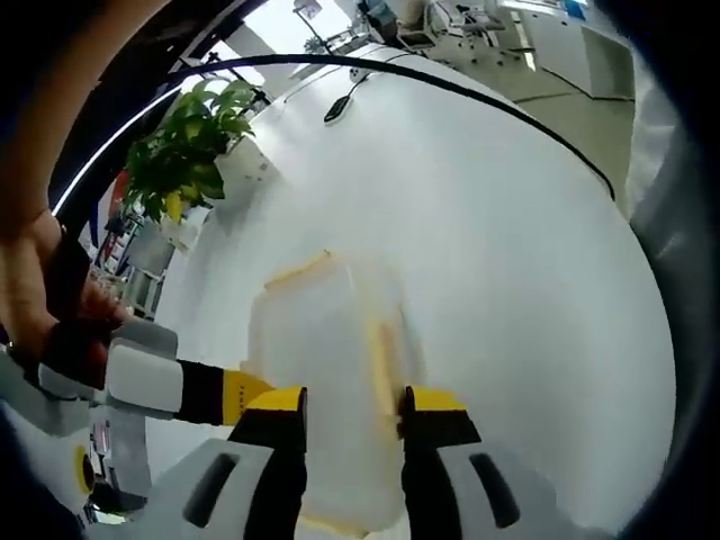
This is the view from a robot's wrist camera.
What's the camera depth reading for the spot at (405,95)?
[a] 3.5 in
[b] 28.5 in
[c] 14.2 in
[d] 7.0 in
[c]
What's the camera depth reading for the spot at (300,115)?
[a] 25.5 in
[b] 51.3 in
[a]
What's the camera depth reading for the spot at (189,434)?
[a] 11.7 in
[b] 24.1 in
[a]
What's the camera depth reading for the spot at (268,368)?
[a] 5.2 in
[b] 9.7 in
[b]
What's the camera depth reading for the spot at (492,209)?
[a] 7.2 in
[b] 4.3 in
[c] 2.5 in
[a]
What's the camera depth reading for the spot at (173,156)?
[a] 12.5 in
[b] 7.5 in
[a]
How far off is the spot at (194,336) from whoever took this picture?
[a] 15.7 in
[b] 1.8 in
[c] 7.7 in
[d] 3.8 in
[a]
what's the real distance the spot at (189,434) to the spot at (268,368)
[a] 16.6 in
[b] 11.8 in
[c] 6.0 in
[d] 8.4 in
[b]
